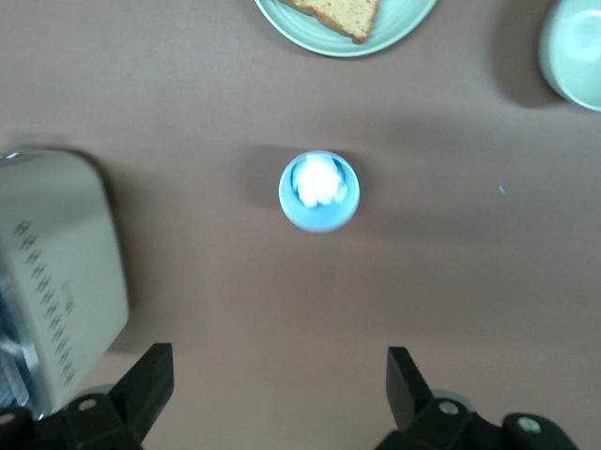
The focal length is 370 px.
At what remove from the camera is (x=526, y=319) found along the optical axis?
1.610ft

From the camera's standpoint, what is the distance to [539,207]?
43.6 centimetres

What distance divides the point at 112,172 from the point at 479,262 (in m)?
0.47

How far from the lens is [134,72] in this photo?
389mm

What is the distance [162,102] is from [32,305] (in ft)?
0.78

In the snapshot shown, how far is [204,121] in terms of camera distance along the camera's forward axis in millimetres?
406

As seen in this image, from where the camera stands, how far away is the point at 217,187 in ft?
1.42

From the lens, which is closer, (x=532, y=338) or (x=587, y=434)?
(x=532, y=338)

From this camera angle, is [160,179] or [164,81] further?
[160,179]

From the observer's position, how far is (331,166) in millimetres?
383

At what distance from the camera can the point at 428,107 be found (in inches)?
15.64

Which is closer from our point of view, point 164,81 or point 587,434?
point 164,81

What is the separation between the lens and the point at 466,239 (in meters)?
0.45

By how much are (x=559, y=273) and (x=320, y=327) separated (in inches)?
12.53

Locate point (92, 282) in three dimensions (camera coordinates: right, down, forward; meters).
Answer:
(-0.226, 0.058, 0.388)

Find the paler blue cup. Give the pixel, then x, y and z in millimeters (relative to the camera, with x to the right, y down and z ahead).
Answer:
(320, 190), at (19, -41, 392)

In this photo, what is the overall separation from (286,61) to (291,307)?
30.2 centimetres

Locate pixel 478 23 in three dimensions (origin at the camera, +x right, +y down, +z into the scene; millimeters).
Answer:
(179, -210, 368)
